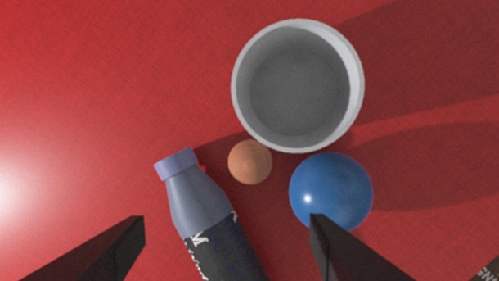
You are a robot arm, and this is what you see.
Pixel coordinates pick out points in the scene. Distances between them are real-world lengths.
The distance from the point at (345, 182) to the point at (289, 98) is 8 cm.
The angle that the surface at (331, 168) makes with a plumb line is 42 degrees.
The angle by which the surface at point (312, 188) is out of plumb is 53 degrees.
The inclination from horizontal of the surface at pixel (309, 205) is 35 degrees.
